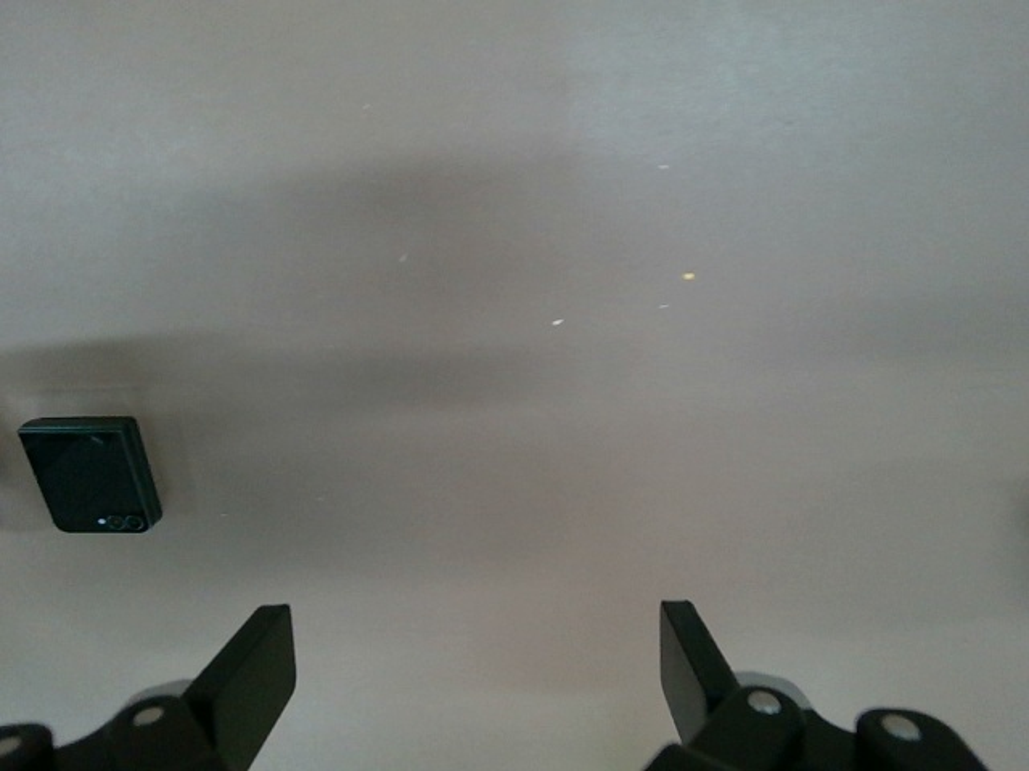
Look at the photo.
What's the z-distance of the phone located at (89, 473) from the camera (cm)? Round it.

41 cm

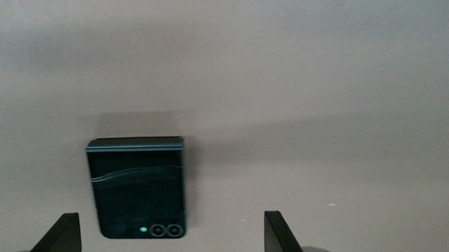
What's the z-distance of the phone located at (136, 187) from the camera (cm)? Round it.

23 cm

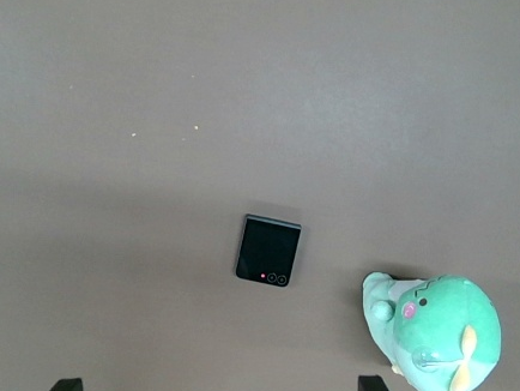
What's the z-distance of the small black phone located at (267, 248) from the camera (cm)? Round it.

59 cm

